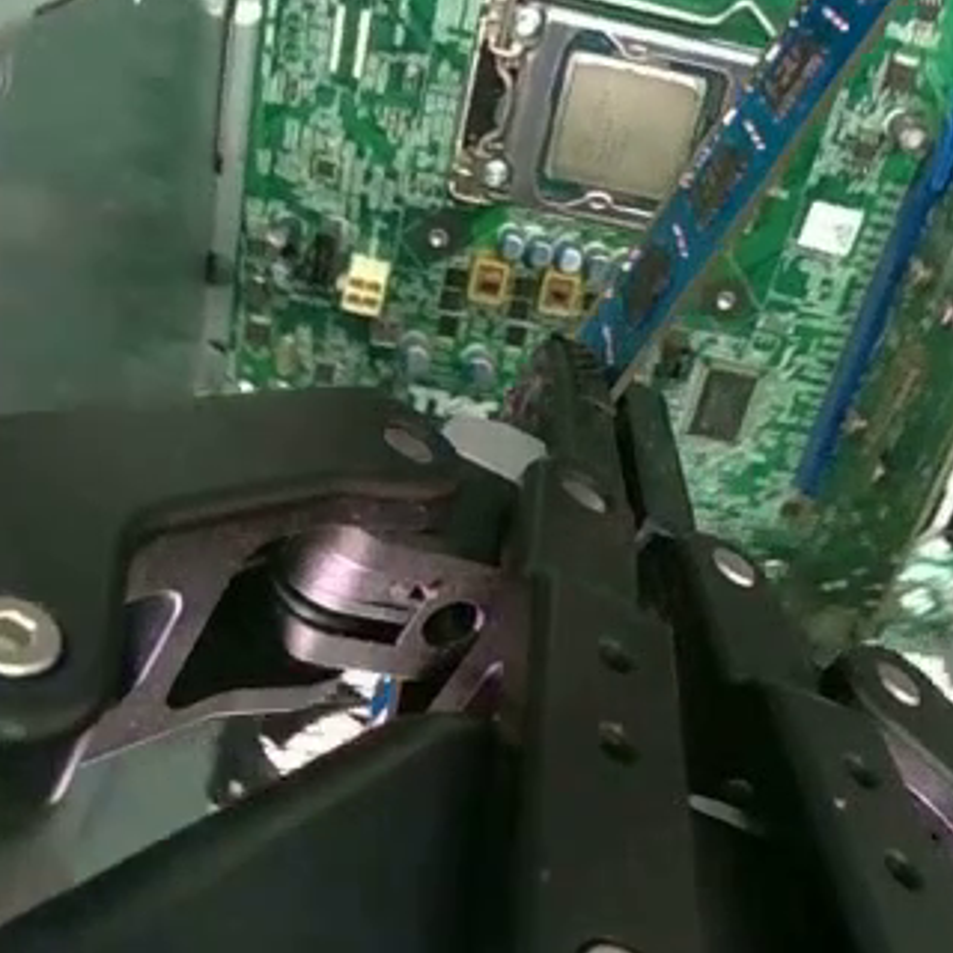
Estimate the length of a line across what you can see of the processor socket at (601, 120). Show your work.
Actual span: about 4.9 cm
Edges: (581, 214), (628, 2)
Span in pixels = sqrt((628 - 581)^2 + (214 - 2)^2) = 217 px
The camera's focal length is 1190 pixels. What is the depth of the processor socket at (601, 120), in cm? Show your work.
Depth = focal length * actual span / span in pixels = 1190 * 4.9 / 217 = 26.9 cm
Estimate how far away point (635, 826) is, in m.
0.078
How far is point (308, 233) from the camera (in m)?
0.299
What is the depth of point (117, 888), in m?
0.065
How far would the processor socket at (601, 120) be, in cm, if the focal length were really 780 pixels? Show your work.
Depth = focal length * actual span / span in pixels = 780 * 4.9 / 217 = 17.6 cm
